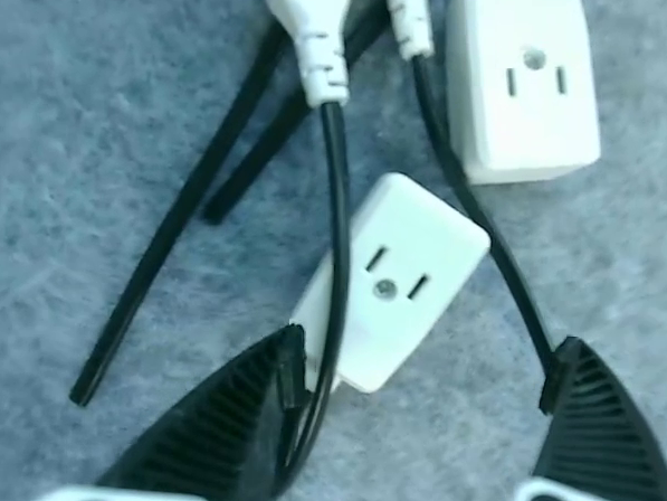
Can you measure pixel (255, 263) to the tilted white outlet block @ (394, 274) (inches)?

1.8 inches

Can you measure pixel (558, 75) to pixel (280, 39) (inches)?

3.1 inches

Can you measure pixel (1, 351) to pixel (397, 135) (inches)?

5.2 inches

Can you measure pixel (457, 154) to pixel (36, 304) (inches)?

5.1 inches

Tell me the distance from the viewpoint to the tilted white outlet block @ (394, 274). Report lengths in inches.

5.2 inches

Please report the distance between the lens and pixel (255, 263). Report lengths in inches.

6.0 inches

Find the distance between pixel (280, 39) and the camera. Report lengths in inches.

5.9 inches

